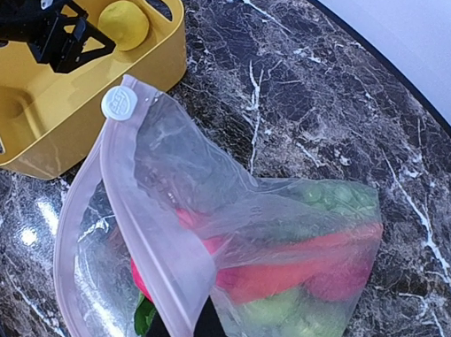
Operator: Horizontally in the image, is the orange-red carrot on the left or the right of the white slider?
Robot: right
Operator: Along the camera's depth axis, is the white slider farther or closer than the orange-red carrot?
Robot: closer
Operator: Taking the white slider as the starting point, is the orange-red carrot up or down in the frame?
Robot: down
